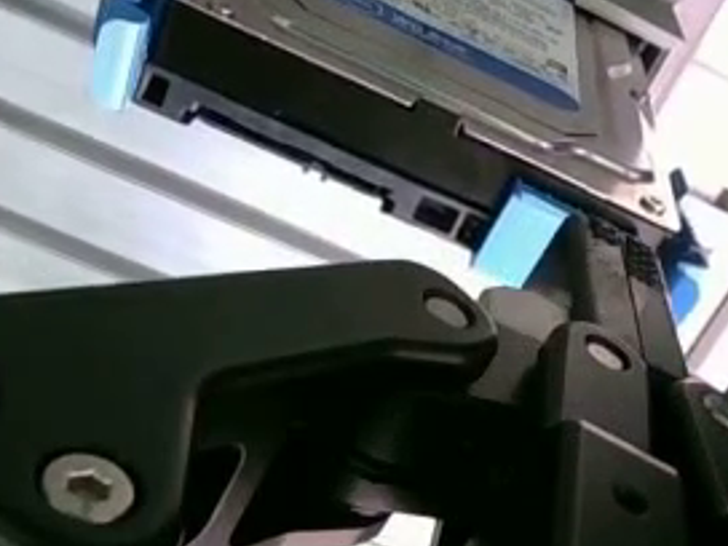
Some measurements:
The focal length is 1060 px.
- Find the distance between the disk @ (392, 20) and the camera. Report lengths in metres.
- 0.218 m.
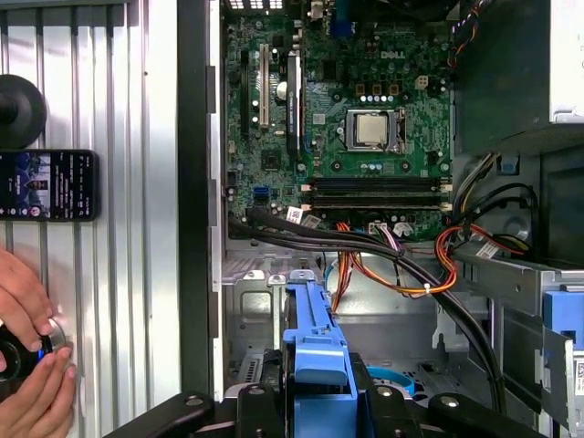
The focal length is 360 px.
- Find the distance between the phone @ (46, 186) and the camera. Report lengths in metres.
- 0.396 m.
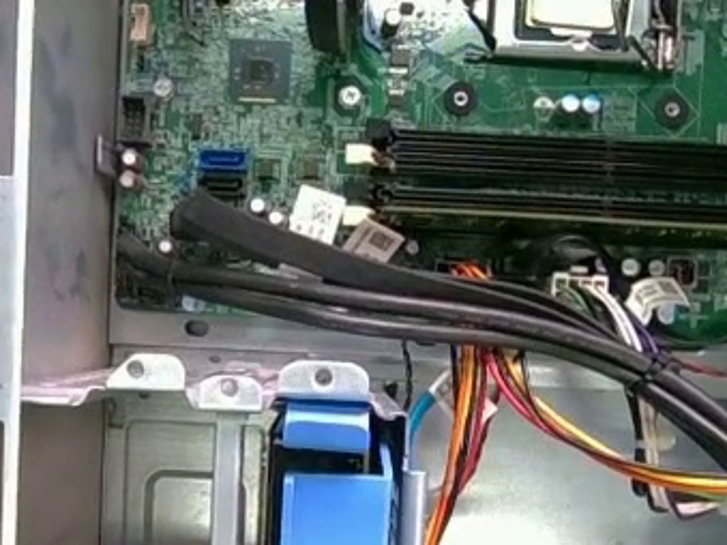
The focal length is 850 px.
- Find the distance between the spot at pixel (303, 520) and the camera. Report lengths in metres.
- 0.158 m.
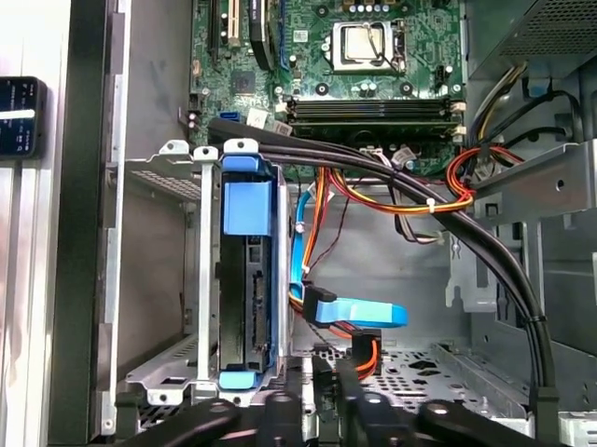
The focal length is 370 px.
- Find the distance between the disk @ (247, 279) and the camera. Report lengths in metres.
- 0.183 m.
